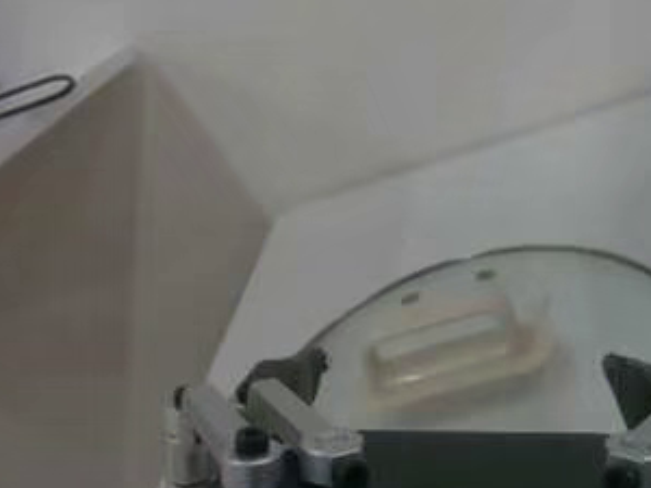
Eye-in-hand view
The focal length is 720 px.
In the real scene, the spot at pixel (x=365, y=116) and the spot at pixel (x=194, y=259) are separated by 25.2 centimeters, point to point.
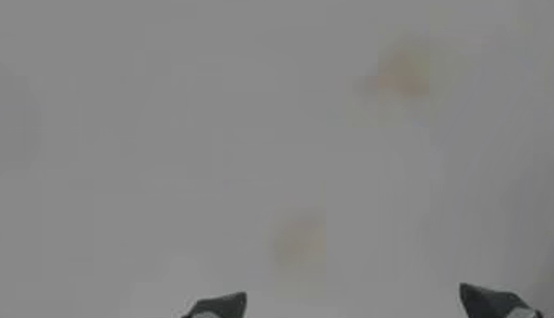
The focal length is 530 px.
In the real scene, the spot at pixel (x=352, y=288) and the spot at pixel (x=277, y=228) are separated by 11.9 centimeters, point to point.
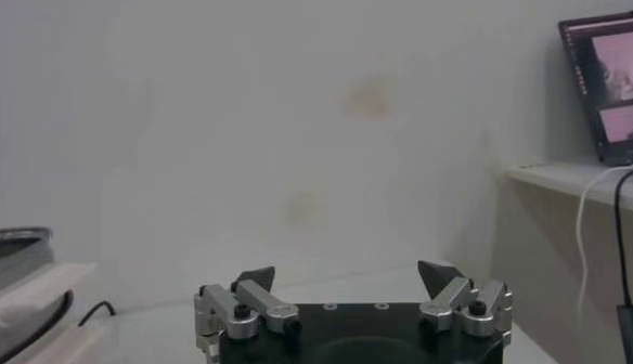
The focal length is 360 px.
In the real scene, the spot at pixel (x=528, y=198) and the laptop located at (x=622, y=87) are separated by 24.1 centimeters, point to point.
